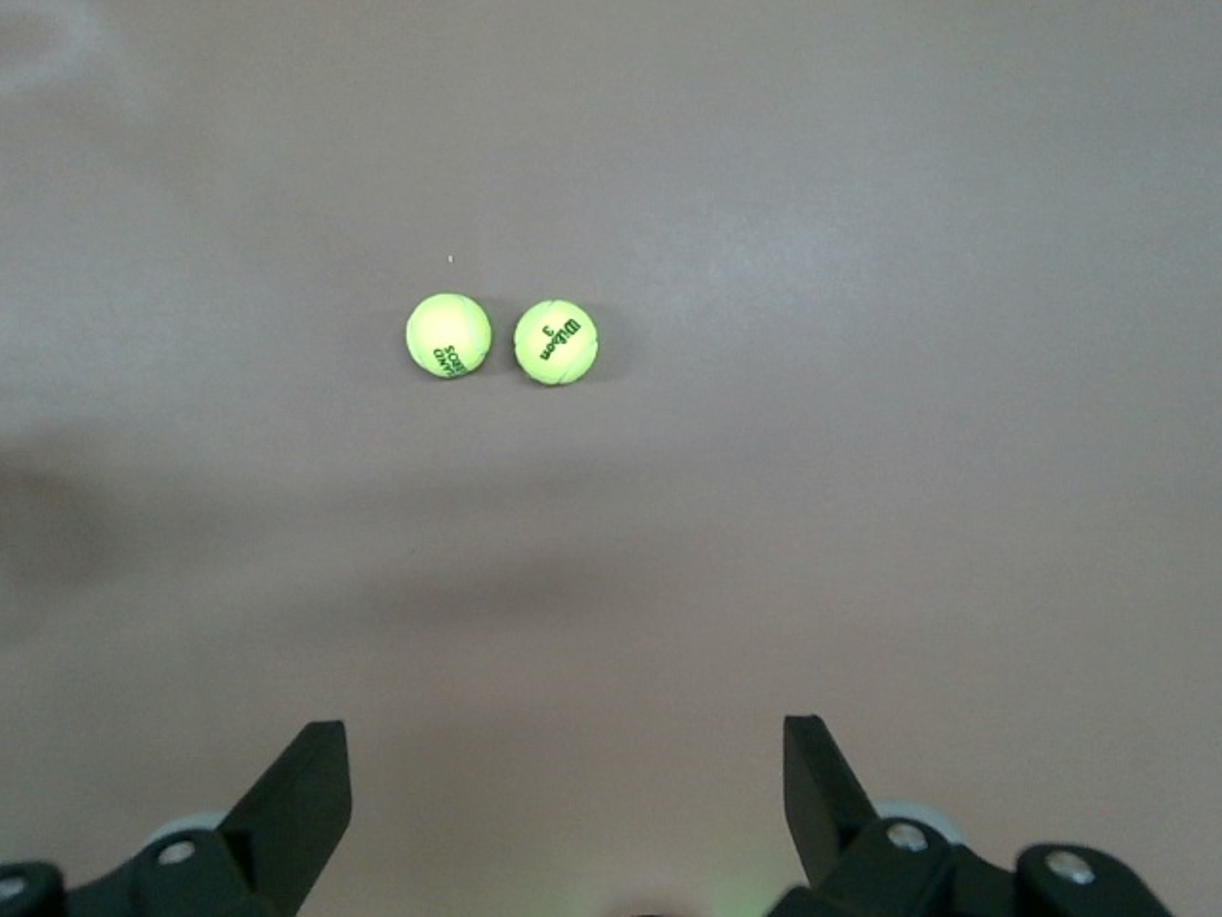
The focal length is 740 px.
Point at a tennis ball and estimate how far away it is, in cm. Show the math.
Pixel: (447, 325)
Endpoints: (419, 304), (478, 364)
Apparent span = √((478 − 419)² + (364 − 304)²) = 84 px
Actual span ≈ 6.6 cm
Depth = focal length × actual span ÷ apparent span = 740 × 6.6 ÷ 84 = 58.1 cm
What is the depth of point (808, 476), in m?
0.652
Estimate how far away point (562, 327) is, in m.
0.581
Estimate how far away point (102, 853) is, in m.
0.734
